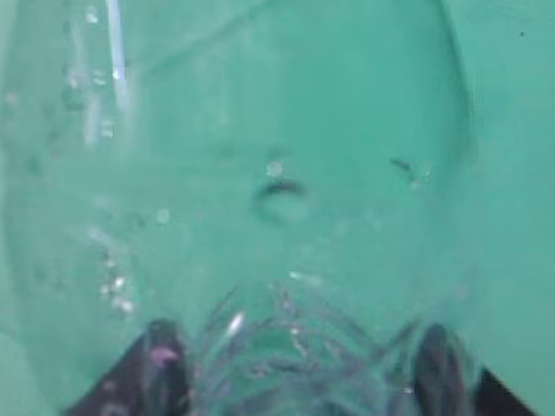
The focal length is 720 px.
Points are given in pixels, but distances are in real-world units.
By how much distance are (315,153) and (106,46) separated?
136 mm

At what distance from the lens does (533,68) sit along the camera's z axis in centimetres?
33.7

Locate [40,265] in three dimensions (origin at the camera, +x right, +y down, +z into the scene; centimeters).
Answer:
(-7.7, 1.9, 24.0)

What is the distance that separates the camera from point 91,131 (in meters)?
0.303

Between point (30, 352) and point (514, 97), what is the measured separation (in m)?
0.225

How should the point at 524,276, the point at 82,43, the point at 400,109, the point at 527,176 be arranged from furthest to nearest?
the point at 82,43 → the point at 400,109 → the point at 527,176 → the point at 524,276

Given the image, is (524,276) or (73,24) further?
(73,24)

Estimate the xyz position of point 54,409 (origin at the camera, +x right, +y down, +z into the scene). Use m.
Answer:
(-0.059, 0.053, 0.199)

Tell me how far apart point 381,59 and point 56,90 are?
0.505ft

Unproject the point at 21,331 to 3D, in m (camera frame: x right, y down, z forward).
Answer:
(-0.075, 0.036, 0.218)

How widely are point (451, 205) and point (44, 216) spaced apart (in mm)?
147

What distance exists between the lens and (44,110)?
12.29 inches

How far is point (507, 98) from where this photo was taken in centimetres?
31.8

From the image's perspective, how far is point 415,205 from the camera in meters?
0.264

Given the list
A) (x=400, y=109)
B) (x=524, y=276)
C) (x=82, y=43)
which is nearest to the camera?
(x=524, y=276)

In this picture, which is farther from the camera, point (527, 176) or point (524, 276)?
point (527, 176)

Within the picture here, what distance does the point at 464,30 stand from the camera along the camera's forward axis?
1.220ft

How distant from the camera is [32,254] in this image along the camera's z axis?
0.244 meters

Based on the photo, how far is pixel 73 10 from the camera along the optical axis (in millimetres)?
388

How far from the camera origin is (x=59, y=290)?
0.762 feet

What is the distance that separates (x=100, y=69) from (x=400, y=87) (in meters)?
0.142

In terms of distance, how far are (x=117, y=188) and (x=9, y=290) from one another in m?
0.060
